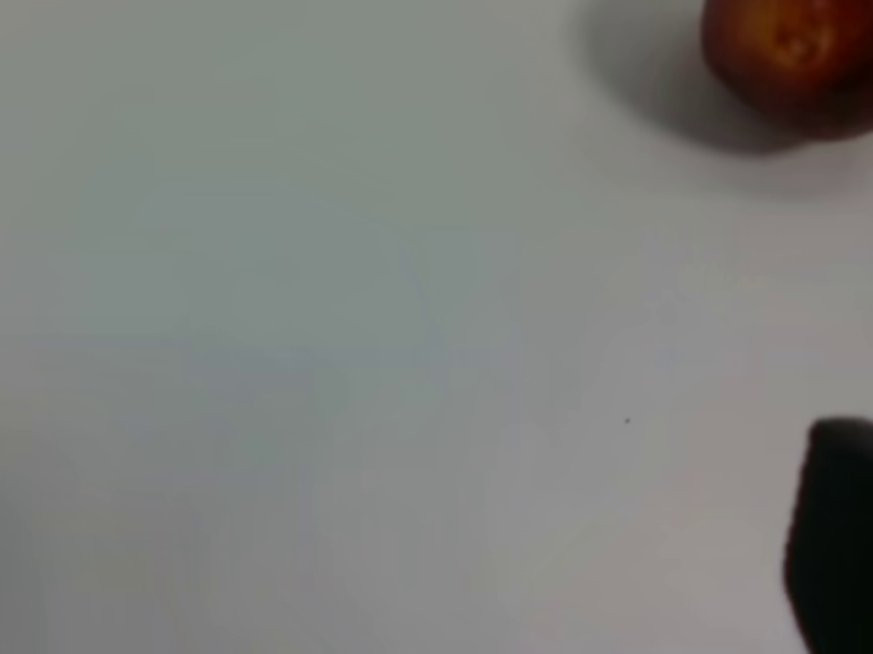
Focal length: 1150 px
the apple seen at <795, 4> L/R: Right.
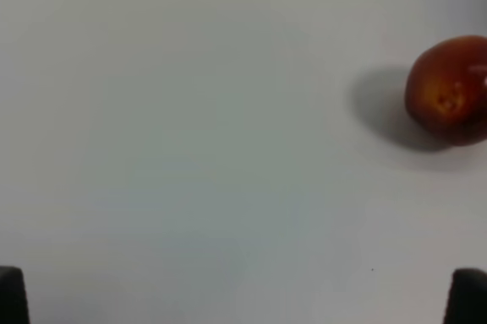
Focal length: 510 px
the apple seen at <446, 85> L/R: Right.
